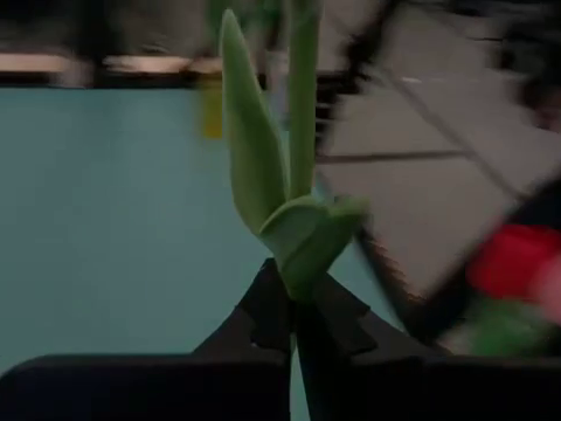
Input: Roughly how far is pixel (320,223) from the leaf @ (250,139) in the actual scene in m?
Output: 0.03
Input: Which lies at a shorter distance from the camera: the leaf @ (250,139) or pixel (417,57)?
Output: leaf @ (250,139)
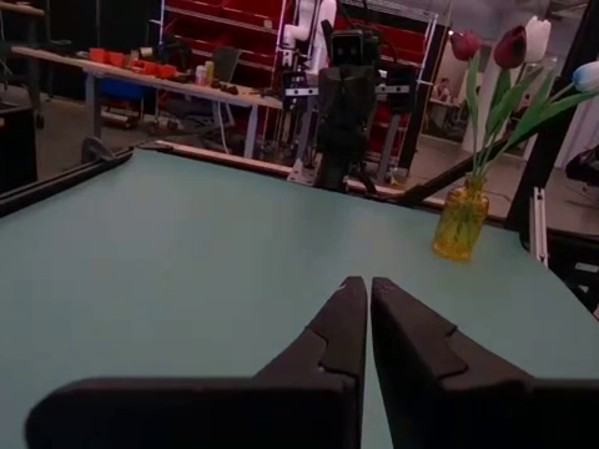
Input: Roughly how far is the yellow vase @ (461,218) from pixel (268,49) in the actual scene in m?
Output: 3.78
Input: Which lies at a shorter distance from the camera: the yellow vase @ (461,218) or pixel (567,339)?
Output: pixel (567,339)
